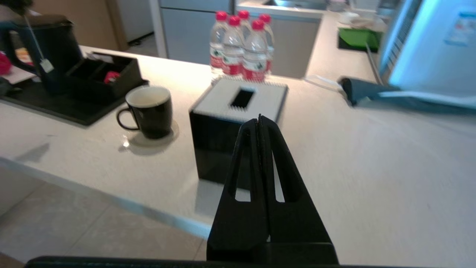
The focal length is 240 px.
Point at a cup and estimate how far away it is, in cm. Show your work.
Pixel: (147, 99)
Endpoints: (142, 133), (147, 86)
Size in pixels = √((147 - 142)² + (133 - 86)²) = 47 px
Real size ≈ 10.6 cm
Depth = focal length × real size / size in pixels = 240 × 10.6 / 47 = 54.1 cm
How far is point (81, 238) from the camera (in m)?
1.279
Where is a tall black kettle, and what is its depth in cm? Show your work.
Pixel: (52, 27)
Endpoints: (34, 16), (50, 92)
Size in pixels = √((50 - 34)² + (92 - 16)²) = 78 px
Real size ≈ 20.1 cm
Depth = focal length × real size / size in pixels = 240 × 20.1 / 78 = 61.8 cm
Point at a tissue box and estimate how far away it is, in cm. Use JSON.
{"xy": [235, 99], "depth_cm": 39.7}
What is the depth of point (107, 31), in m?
2.682
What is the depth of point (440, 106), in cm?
65.5
